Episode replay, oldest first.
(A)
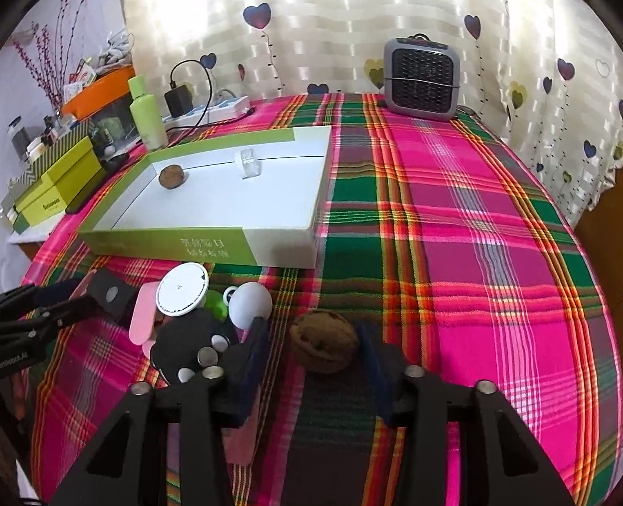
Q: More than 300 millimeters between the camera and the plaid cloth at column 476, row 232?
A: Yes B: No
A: B: No
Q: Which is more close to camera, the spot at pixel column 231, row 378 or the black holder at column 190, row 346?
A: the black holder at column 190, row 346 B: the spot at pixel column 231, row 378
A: B: the spot at pixel column 231, row 378
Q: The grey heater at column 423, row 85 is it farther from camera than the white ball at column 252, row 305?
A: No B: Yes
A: B: Yes
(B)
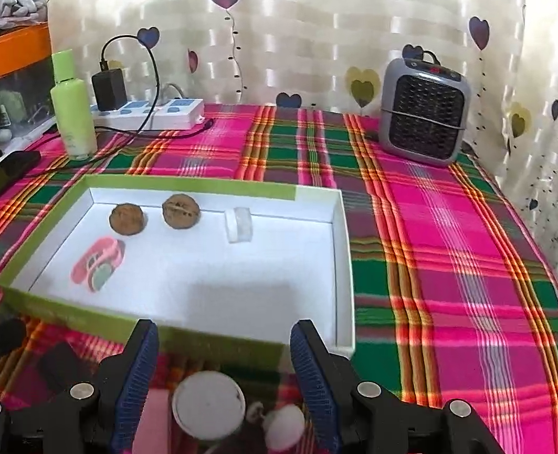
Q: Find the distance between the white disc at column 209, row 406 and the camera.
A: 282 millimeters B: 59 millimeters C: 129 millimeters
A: C: 129 millimeters
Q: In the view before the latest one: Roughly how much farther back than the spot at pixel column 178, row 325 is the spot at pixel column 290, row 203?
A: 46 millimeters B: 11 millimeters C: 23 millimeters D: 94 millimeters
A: D: 94 millimeters
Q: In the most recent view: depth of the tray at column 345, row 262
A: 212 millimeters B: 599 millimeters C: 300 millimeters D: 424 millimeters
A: A: 212 millimeters
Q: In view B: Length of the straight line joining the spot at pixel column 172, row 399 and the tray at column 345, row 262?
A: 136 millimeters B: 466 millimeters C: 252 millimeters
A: A: 136 millimeters
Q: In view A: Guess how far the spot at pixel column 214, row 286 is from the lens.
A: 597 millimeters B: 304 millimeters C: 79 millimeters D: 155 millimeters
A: D: 155 millimeters
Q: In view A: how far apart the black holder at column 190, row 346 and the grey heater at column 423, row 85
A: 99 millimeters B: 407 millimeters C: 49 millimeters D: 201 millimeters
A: B: 407 millimeters
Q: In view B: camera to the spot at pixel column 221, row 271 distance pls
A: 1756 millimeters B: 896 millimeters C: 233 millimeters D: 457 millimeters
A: C: 233 millimeters
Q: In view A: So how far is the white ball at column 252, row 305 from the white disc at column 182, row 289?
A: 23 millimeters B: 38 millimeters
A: B: 38 millimeters
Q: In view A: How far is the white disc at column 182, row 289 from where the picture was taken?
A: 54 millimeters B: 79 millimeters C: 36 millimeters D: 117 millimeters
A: D: 117 millimeters
